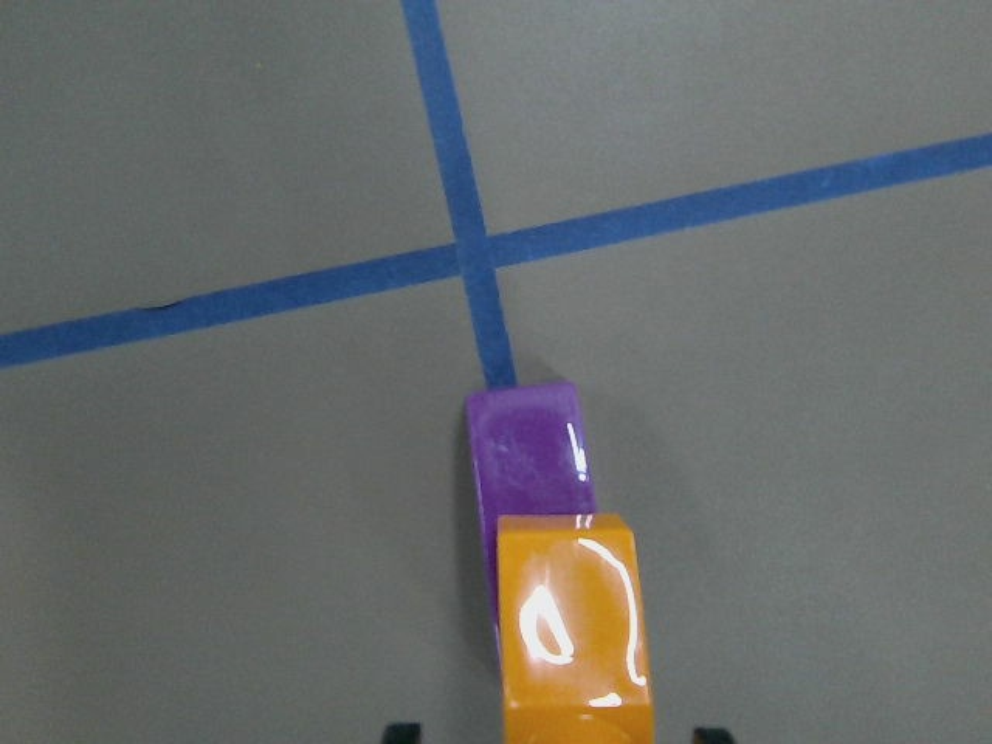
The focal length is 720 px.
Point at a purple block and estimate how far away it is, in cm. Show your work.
Position in the image: (524, 430)
Endpoints: (479, 508), (592, 494)
Apparent span = √((592 − 479)² + (508 − 494)²) = 114 px
Actual span ≈ 3.1 cm
Depth = focal length × actual span ÷ apparent span = 720 × 3.1 ÷ 114 = 19.6 cm
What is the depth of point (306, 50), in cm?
21.6
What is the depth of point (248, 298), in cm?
21.8
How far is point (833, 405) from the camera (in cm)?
22.0
